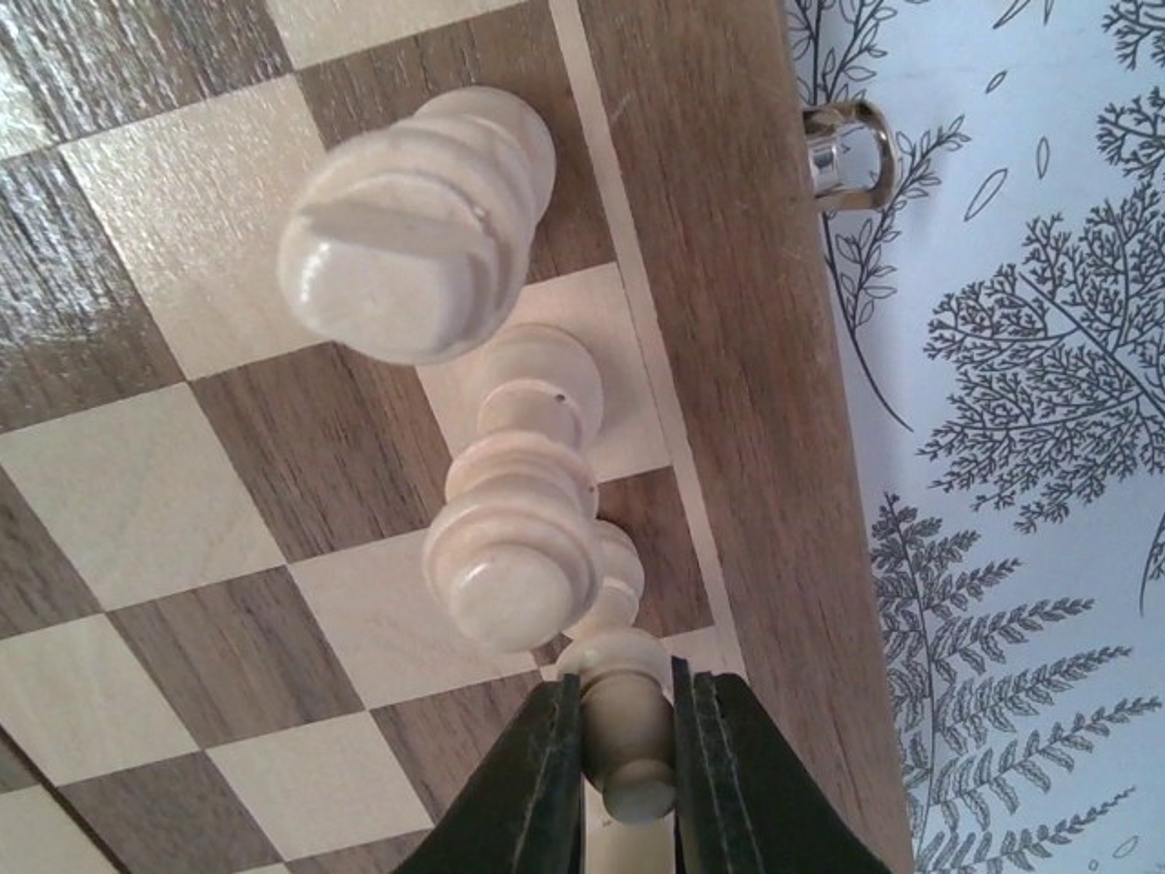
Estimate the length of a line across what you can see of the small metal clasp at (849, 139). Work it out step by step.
Real size ≈ 1.4 cm
Opposite edges: (845, 103), (858, 207)
Apparent size = √((858 − 845)² + (207 − 103)²) = 105 px
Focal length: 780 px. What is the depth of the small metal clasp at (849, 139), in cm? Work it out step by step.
Distance = focal length × real size ÷ apparent size = 780 × 1.4 ÷ 105 = 10.4 cm
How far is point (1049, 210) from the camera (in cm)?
12.3
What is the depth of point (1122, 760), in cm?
18.2
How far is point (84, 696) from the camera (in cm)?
12.5
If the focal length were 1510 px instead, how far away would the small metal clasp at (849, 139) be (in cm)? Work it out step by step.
Distance = focal length × real size ÷ apparent size = 1510 × 1.4 ÷ 105 = 20.1 cm
